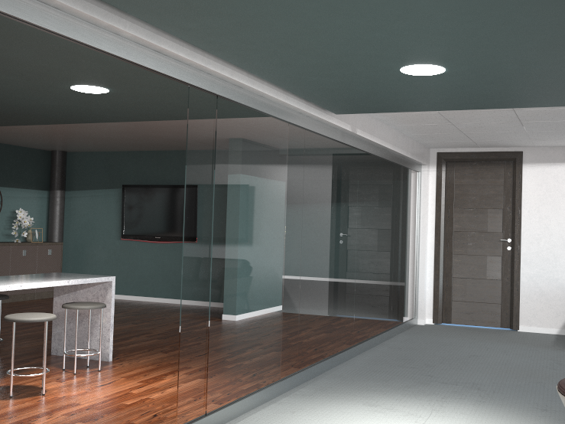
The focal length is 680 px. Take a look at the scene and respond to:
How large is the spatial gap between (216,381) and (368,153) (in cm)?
315

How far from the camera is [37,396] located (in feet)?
14.8

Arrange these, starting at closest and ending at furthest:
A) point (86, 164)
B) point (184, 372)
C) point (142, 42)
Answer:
point (142, 42)
point (184, 372)
point (86, 164)

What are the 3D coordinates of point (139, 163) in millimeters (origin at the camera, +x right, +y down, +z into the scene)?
(-2127, -726, 10265)

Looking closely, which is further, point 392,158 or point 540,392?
point 392,158

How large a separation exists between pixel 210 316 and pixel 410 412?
1464 millimetres

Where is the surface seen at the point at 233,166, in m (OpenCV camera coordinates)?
(-0.29, -0.27, 4.03)

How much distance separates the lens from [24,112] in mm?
5782

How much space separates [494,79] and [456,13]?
1.23 m

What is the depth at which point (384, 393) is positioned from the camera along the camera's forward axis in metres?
4.74

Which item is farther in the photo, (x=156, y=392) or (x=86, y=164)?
(x=86, y=164)

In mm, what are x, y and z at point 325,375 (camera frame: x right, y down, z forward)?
(337, 1278, 5307)

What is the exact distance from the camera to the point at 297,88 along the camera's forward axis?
431 centimetres

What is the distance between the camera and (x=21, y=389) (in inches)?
185

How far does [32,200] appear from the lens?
1047 cm

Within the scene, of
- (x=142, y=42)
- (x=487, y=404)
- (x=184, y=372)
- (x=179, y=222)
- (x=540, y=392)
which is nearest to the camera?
(x=142, y=42)

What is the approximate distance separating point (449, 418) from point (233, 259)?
1651mm

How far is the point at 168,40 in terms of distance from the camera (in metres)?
3.25

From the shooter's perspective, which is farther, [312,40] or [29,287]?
[29,287]

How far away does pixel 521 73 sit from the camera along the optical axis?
3.65 m

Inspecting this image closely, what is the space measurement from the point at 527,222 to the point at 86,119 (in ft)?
16.6

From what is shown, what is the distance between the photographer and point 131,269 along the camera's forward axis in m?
10.3

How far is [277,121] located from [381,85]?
797 mm
